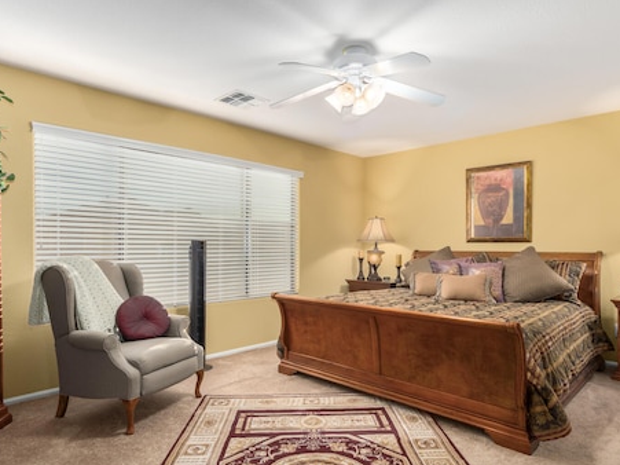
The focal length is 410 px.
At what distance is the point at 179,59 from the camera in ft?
10.2

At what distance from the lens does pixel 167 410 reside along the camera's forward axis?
297cm

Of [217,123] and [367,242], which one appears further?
[367,242]

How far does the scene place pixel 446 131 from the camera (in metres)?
4.82

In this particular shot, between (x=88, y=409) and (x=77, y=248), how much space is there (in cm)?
133

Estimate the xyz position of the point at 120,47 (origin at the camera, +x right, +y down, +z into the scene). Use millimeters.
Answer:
(-1303, -1269, 2924)

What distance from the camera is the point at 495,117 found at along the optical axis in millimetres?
4279

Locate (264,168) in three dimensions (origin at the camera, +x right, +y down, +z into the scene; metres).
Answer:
(-0.53, -0.75, 4.92)

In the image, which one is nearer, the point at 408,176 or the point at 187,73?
the point at 187,73

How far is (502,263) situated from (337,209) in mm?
2431

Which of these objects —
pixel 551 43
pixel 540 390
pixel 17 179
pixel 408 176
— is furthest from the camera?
pixel 408 176

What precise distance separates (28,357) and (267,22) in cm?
305

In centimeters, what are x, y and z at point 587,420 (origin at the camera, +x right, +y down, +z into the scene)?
(191, 129, 274)

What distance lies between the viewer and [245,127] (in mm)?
4758

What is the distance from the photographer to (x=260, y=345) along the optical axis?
15.8ft

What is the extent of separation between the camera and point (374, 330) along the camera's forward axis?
3.12 m

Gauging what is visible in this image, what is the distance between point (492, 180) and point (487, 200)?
230mm

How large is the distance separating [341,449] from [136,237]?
8.79 ft

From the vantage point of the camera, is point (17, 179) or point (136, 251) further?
point (136, 251)

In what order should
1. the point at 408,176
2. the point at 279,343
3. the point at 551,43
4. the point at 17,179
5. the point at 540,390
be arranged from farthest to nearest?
the point at 408,176 > the point at 279,343 > the point at 17,179 > the point at 551,43 > the point at 540,390

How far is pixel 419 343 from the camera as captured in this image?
2849 mm

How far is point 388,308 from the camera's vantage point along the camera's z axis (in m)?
2.98

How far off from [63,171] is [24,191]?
35 centimetres
